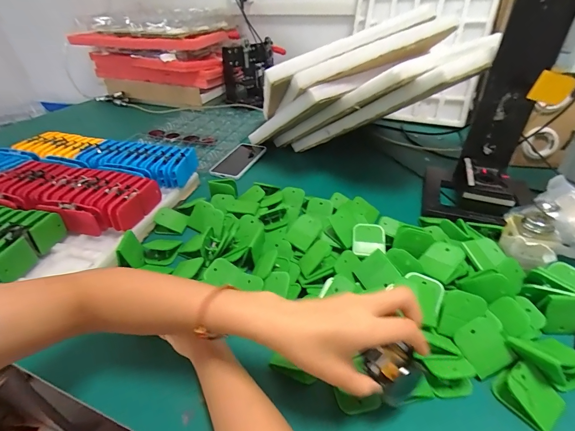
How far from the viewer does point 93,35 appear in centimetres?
100.7

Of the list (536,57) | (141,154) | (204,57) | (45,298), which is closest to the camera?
(45,298)

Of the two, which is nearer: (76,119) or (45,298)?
(45,298)

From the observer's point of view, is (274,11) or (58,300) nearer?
(58,300)

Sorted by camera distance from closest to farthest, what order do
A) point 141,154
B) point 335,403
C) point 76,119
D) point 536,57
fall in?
point 335,403 → point 536,57 → point 141,154 → point 76,119

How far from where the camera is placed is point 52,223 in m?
0.49

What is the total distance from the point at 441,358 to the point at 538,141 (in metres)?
0.65

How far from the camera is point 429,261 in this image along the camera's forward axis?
16.78 inches

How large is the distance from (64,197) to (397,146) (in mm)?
766

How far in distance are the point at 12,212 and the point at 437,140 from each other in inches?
37.73

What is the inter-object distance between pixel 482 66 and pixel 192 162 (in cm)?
56.7

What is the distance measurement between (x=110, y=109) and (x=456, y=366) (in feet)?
4.24

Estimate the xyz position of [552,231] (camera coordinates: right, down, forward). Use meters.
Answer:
(0.360, 0.021, 0.422)

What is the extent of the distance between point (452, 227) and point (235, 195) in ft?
1.29

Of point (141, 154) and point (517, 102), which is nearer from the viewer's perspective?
point (517, 102)

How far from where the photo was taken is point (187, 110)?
1066 millimetres

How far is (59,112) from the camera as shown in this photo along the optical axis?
1126mm

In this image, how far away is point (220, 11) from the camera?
1104 millimetres

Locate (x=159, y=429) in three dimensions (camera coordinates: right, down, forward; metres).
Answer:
(-0.132, 0.221, 0.321)

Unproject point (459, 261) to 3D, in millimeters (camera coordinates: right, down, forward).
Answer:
(223, 60, 404)

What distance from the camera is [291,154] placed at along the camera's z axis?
2.718 feet

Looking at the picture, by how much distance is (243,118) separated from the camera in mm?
1041

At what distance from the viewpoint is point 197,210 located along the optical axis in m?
0.58
